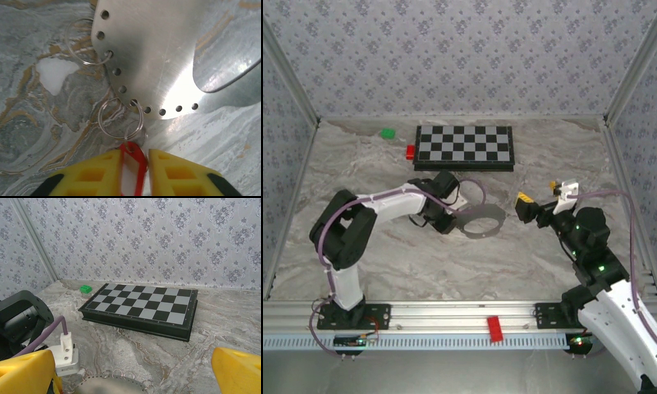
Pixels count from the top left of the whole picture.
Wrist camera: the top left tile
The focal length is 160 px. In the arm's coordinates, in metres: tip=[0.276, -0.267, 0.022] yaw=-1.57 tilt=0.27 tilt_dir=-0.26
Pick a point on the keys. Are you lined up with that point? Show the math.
Keys: at (132, 171)
Going straight down, the gripper lands at: (134, 158)
Offset right in the picture ≈ -0.002 m
Offset up in the picture ≈ -0.005 m
Picture right, in the arm's axes = (cos(yaw), sin(yaw)) = (cos(-1.57), sin(-1.57)) = (0.001, -1.000)
Picture up, in the arm's axes = (-sin(yaw), cos(yaw)) = (1.000, 0.001)
Move = offset right × picture right + offset up × picture up = -0.002 × (0.001, -1.000) + (-0.005) × (1.000, 0.001) = (-0.005, 0.002) m
Goal = tip + move = (0.276, -0.267) + (-0.005, 0.002) = (0.271, -0.265) m
Distance to move = √((-0.005)² + 0.002²) = 0.005 m
Lined up (within 0.02 m)? 0.005 < 0.02, so yes
